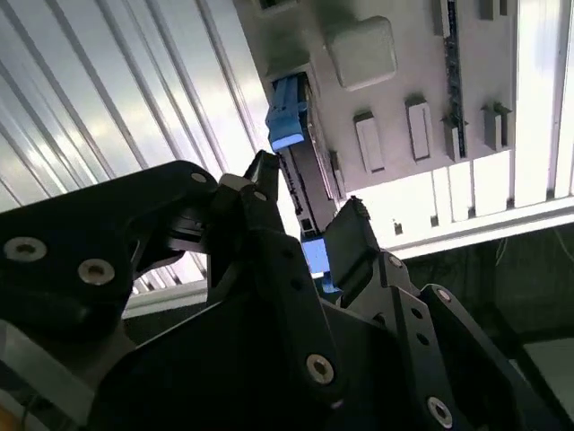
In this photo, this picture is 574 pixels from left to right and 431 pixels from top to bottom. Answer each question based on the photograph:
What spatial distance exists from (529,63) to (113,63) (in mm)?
368

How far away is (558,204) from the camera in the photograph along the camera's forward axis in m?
0.38

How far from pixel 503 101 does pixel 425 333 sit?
0.31 meters

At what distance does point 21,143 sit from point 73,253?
386 mm

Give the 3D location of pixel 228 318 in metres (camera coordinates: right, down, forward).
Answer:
(-0.012, 0.022, 0.074)

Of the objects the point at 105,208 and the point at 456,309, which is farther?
the point at 456,309

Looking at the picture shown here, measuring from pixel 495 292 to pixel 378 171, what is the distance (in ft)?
4.87

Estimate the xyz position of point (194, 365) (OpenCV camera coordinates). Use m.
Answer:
(-0.016, 0.027, 0.062)

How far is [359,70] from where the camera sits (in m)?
0.18

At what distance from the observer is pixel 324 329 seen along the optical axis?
0.07 m

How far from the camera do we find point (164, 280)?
458 millimetres

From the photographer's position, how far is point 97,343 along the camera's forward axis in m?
0.06

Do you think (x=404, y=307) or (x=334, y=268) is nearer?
(x=404, y=307)

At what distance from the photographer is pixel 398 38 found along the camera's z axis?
29.3cm

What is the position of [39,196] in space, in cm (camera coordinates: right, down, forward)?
(-27.6, -2.0, 39.5)

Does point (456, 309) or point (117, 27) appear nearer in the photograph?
point (456, 309)

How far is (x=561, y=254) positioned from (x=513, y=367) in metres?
1.70

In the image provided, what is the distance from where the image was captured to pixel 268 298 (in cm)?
7.6

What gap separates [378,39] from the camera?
0.556 ft

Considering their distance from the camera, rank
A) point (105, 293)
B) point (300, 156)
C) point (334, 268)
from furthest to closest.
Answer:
point (300, 156) → point (334, 268) → point (105, 293)

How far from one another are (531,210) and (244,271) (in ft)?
1.32

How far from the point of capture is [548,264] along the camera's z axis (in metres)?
1.45

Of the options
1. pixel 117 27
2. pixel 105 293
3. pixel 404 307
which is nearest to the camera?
pixel 105 293
